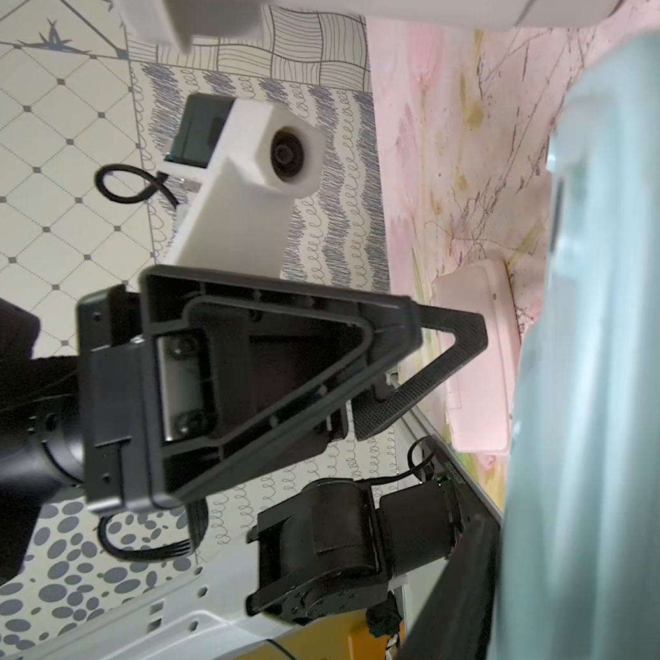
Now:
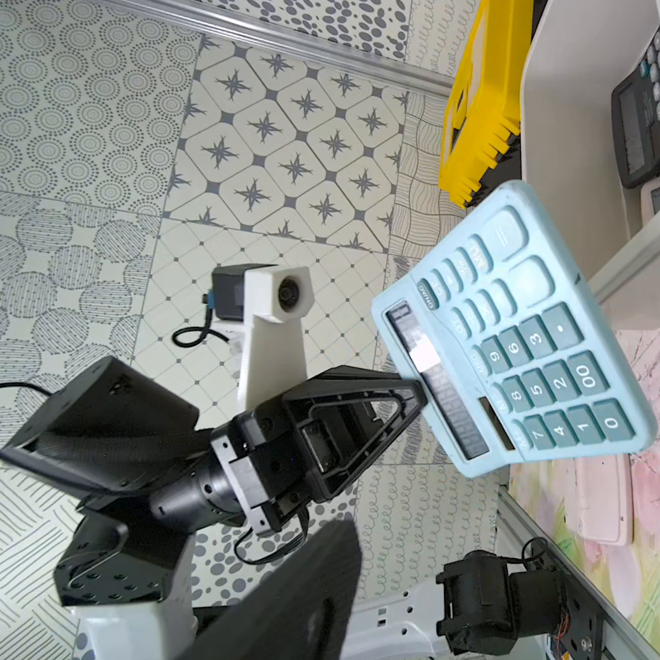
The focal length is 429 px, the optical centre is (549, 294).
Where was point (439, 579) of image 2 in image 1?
[253, 535]
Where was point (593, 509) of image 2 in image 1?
[468, 410]
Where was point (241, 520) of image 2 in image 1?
moved
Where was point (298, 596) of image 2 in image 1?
on the gripper
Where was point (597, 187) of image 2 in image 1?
out of view
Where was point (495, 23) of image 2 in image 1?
out of view
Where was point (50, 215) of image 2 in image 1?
out of view
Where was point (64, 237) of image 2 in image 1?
out of view
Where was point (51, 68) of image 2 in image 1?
out of view
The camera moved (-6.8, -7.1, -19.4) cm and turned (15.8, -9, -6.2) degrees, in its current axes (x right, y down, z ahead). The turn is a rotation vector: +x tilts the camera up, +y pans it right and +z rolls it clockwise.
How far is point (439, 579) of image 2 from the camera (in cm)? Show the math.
In image 1: (253, 535)
Lens distortion: small, but non-square pixels can throw off triangulation
Estimated depth ≈ 50.6 cm
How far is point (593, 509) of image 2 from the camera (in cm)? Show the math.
In image 1: (468, 410)
Lens distortion: small, but non-square pixels can throw off triangulation
Estimated depth ≈ 45.0 cm
